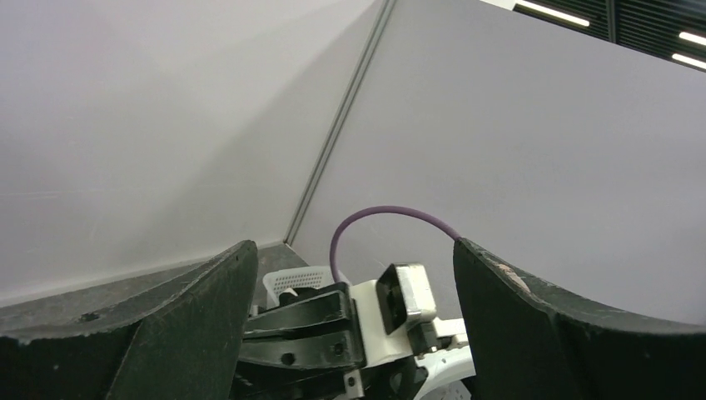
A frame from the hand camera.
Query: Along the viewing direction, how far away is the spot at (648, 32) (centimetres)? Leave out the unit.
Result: 250
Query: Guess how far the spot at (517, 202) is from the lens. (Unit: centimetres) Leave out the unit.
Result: 87
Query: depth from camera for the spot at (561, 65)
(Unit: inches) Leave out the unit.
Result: 31
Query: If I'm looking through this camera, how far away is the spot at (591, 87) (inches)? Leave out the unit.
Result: 30
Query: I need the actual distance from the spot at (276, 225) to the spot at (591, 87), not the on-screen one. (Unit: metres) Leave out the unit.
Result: 0.97
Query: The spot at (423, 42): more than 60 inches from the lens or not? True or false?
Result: False
